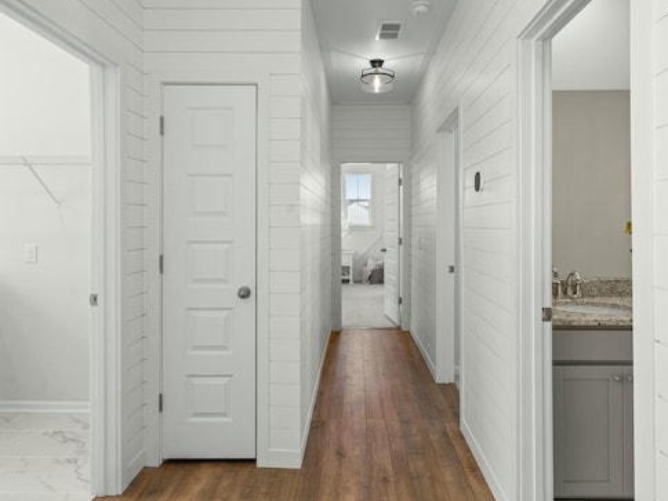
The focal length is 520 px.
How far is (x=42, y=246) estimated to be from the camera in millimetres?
3445

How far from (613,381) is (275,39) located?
2.33 meters

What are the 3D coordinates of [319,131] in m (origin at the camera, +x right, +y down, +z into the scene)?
(-0.12, -0.95, 4.11)

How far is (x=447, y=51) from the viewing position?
3.72m

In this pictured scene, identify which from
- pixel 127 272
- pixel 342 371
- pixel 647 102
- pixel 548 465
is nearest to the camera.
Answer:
pixel 647 102

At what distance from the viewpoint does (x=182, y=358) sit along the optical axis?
2799 millimetres

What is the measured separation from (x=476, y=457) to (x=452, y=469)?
7.5 inches

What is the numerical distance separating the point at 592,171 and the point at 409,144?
326 centimetres

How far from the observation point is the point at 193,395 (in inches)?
110

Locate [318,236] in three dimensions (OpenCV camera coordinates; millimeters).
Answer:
(-123, -109, 3992)

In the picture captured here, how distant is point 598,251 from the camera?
3.10 metres

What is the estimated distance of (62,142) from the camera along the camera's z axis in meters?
3.42

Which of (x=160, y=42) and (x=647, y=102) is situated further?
(x=160, y=42)

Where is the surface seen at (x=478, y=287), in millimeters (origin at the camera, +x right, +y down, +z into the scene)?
(793, 203, 2850)

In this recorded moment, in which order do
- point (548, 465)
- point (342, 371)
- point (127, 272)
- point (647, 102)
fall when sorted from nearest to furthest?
point (647, 102), point (548, 465), point (127, 272), point (342, 371)

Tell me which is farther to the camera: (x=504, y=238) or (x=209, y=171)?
(x=209, y=171)

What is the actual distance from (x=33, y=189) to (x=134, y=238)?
1306mm

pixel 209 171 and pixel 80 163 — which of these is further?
pixel 80 163

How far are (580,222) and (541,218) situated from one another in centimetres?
124

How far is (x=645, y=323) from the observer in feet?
4.03

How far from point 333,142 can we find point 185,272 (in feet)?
12.4

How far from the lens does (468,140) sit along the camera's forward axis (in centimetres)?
301

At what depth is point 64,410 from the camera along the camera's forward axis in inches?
136
